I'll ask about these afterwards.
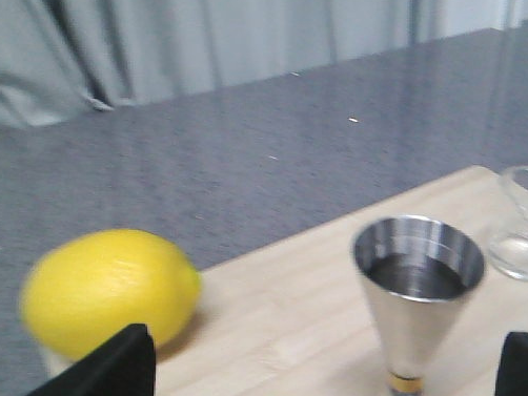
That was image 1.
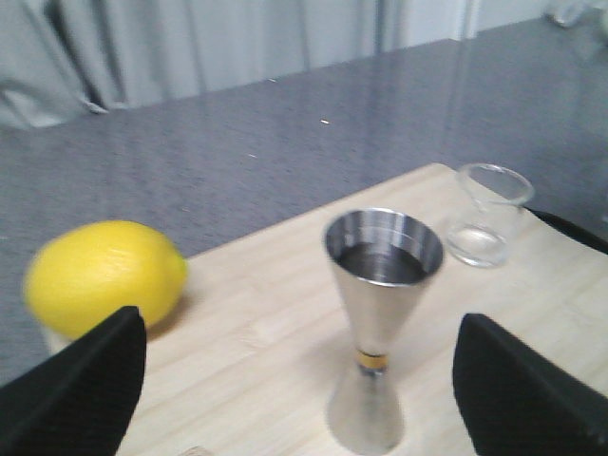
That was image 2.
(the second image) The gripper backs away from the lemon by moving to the right.
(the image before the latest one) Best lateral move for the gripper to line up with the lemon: left.
